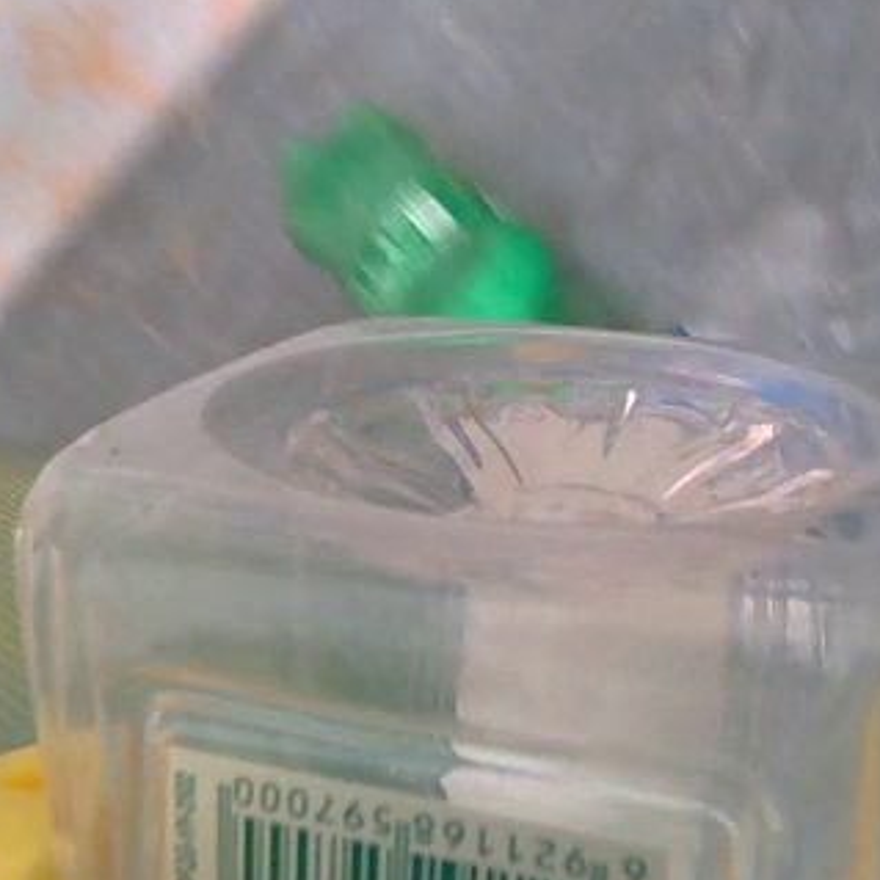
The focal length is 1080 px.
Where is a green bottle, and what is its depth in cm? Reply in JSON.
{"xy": [401, 230], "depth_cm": 34.9}
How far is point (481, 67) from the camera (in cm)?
43.2
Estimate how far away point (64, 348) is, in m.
0.548
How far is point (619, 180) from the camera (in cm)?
38.0
